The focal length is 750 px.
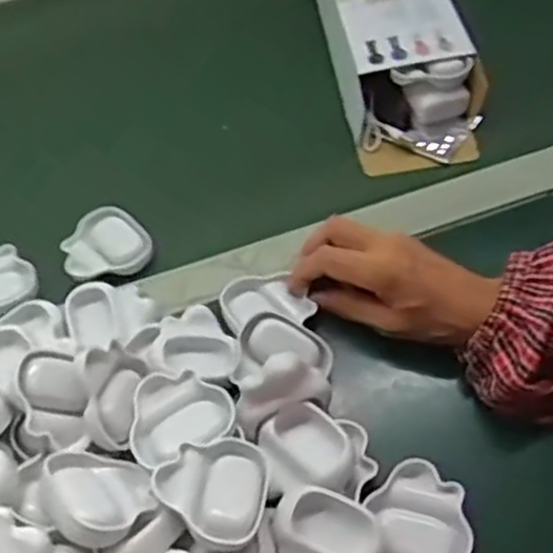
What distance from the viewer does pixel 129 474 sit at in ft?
1.432

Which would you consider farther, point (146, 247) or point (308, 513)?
point (146, 247)

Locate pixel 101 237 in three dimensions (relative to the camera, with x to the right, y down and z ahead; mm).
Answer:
(-136, -31, 577)

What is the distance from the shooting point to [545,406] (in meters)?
0.462

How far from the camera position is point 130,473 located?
0.437 metres

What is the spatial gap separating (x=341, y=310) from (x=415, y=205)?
0.105 metres

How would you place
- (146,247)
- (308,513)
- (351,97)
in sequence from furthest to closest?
(351,97), (146,247), (308,513)

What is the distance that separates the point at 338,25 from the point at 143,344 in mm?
335

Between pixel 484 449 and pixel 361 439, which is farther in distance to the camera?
pixel 484 449

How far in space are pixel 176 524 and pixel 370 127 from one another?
35.6cm

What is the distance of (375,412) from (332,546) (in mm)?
285

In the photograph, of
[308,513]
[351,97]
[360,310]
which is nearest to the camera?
[308,513]

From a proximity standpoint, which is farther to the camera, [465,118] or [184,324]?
[465,118]

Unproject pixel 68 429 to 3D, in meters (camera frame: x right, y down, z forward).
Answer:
(-0.123, 0.090, 0.440)

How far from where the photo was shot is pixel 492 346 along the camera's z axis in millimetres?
457

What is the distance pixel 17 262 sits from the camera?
56.1cm

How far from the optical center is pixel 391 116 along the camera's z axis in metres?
0.606

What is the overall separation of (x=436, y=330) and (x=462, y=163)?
0.573 feet

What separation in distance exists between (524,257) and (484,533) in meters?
0.356

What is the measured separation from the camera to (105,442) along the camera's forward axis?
438 millimetres

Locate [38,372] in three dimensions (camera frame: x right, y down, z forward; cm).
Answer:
(-14.2, 5.7, 44.4)

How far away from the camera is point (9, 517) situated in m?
0.379

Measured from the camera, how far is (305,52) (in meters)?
0.758
